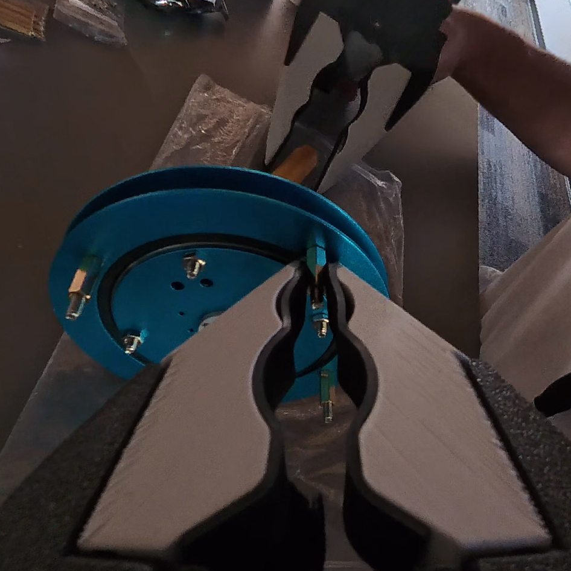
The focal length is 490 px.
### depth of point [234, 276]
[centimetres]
16.1 centimetres.

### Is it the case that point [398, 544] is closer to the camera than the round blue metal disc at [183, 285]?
Yes.

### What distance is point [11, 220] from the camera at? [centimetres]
24.1 centimetres.

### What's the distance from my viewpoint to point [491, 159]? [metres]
2.257 metres.

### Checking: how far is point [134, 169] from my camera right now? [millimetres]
289 millimetres.

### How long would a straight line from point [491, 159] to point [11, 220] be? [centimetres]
236.5 centimetres.

